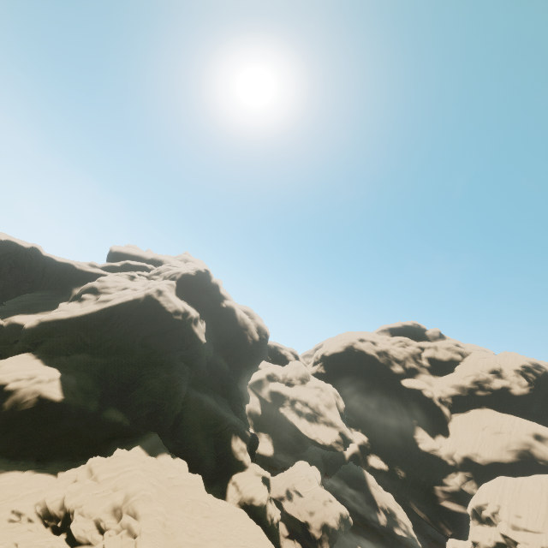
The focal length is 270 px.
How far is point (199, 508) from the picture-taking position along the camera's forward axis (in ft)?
95.8

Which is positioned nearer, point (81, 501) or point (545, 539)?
point (81, 501)

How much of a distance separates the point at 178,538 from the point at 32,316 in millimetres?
36457

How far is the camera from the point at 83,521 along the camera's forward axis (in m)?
20.6

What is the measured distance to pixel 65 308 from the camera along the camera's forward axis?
136 feet

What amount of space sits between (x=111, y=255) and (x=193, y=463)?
180 ft

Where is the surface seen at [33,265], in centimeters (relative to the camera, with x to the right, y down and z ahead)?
(-4531, -153, 5169)

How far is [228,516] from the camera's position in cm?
3088

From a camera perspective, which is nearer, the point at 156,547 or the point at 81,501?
the point at 156,547

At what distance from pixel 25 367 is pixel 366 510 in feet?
246

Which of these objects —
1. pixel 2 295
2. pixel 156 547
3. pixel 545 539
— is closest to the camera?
pixel 156 547

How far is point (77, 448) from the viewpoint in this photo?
30.9 metres

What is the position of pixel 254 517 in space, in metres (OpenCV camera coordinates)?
(-2.61, 33.01, 37.12)

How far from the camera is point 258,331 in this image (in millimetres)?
73188

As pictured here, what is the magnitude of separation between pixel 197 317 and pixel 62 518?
33.1m

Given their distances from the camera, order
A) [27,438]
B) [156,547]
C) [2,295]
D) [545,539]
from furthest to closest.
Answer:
[2,295] → [545,539] → [27,438] → [156,547]

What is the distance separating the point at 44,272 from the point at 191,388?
116ft

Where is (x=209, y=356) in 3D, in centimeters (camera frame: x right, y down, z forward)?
(-1318, 1685, 5588)

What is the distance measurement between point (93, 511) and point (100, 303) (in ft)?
98.3

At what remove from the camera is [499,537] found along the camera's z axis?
43750mm

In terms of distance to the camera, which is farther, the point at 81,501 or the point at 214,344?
the point at 214,344

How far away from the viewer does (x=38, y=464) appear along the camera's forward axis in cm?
2714

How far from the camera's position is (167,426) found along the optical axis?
133 feet
